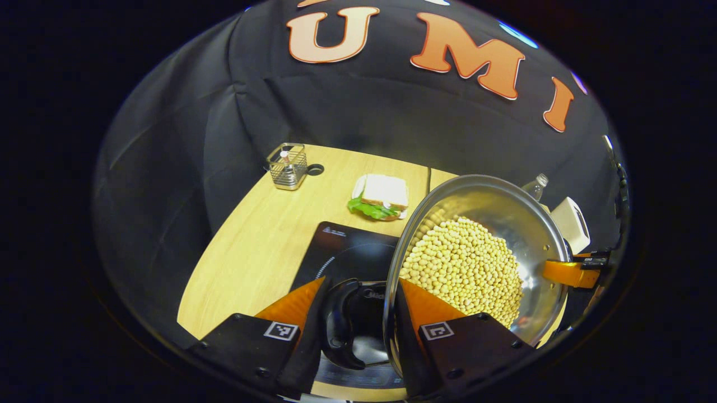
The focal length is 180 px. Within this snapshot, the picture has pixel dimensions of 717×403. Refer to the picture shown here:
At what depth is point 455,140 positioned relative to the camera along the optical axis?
0.461 metres

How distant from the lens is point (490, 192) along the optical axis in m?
0.166

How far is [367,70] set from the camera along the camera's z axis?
0.328 meters

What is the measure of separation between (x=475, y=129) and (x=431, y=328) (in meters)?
0.551

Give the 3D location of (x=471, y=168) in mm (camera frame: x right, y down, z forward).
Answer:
(407, -146, 531)

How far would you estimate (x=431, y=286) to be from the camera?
149mm

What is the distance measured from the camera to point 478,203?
0.182m

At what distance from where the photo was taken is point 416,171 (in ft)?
1.672

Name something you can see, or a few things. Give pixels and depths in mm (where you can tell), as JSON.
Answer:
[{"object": "black induction cooktop", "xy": [347, 252]}, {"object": "steel pot", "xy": [503, 218], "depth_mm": 177}, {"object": "wire basket", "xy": [287, 165]}, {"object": "wooden table", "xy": [252, 252]}, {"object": "sandwich", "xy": [381, 196]}]

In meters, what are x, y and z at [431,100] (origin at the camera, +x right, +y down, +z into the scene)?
(0.195, -0.310, 0.367)

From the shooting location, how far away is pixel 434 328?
0.208 feet

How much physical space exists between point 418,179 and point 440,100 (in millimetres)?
265

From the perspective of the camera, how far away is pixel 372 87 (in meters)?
0.375

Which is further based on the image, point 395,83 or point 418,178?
point 418,178

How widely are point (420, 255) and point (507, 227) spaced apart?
139mm

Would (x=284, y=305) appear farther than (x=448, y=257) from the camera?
No

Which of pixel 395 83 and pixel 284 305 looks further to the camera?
pixel 395 83

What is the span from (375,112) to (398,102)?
0.261 feet
